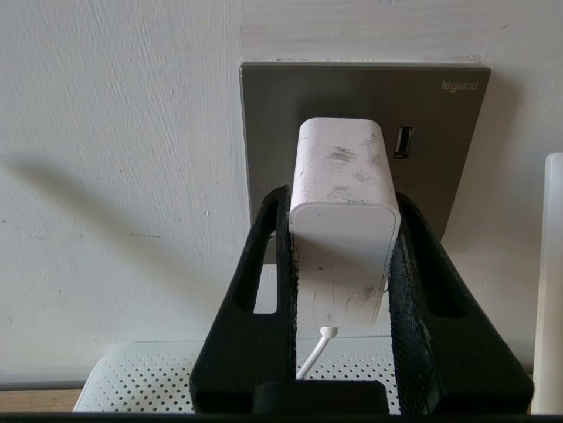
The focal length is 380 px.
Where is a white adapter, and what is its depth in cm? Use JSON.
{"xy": [342, 175], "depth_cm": 10.8}
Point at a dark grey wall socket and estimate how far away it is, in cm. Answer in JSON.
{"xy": [439, 117], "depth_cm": 14.3}
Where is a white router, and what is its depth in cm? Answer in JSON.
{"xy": [133, 376], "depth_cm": 19.5}
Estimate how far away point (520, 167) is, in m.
0.169
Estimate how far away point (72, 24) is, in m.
0.126
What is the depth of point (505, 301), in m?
0.216
